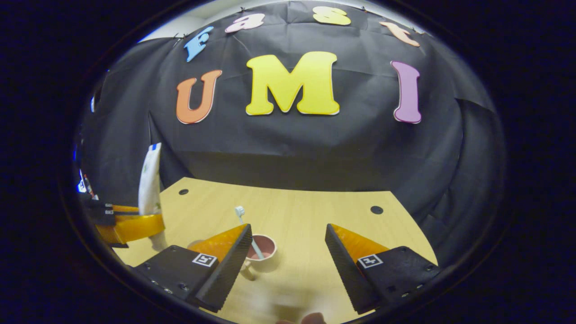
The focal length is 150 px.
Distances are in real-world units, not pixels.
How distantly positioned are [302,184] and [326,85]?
463mm

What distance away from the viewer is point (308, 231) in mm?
390

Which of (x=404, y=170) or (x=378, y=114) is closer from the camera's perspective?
(x=378, y=114)

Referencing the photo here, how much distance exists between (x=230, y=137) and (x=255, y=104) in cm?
18.6

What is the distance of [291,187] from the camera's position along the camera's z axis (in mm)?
629

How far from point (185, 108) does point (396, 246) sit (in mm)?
1089

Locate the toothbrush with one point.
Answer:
[240,211]

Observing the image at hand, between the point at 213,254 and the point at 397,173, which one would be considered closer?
the point at 213,254

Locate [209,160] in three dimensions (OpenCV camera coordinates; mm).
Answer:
(-385, -29, 623)

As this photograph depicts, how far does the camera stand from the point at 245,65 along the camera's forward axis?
1.470 ft

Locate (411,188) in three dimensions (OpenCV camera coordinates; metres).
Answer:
(0.613, 0.129, 0.520)

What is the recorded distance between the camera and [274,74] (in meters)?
0.443

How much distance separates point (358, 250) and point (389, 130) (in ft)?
1.747

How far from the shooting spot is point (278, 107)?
0.487 m

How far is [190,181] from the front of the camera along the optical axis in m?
0.651

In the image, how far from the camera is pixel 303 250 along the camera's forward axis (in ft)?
1.044

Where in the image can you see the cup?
[263,249]

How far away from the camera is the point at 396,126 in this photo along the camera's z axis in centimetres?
42.1

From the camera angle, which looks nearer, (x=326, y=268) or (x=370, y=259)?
(x=370, y=259)
